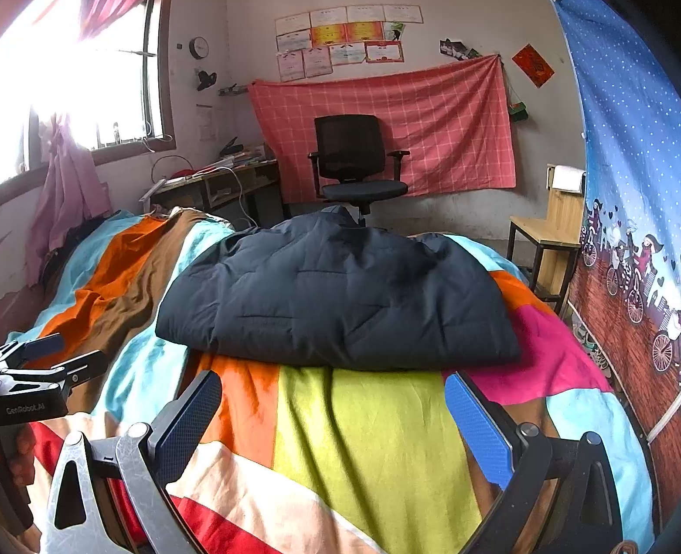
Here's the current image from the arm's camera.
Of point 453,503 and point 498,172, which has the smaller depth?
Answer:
point 453,503
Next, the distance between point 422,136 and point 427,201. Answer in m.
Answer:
0.51
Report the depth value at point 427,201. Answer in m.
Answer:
1.96
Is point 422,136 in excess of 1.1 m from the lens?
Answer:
yes
